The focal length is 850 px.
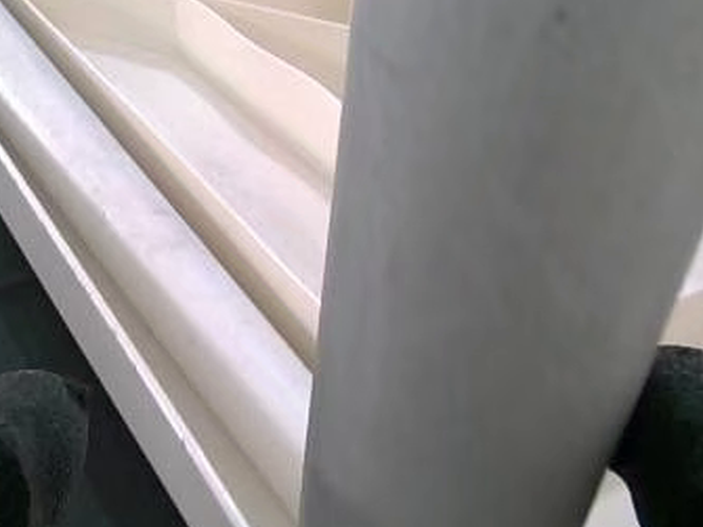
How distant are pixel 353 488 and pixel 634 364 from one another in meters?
0.029

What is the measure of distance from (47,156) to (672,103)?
237mm

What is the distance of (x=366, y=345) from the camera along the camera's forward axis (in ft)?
0.261

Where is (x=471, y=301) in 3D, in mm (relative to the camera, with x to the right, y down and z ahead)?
(10, 3, 72)

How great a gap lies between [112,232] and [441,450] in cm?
17.6

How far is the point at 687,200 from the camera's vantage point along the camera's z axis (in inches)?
2.78

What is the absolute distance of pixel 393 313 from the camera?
0.076 meters

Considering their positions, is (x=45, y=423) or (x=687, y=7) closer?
(x=687, y=7)

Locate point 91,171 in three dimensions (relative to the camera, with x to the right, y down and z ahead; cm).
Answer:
(-8.1, -2.9, 26.1)

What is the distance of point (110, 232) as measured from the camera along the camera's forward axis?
0.776 ft

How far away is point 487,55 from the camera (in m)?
0.064

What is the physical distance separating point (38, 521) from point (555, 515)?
5.1 cm

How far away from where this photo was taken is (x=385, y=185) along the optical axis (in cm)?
7.2

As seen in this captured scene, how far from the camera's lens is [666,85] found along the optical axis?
0.208ft

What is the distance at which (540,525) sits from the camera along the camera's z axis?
0.086 meters

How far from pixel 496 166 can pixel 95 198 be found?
201mm

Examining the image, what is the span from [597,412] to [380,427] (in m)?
0.020

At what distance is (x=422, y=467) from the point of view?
8.1 centimetres

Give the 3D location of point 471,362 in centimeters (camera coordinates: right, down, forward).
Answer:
(1.0, 0.9, 7.4)
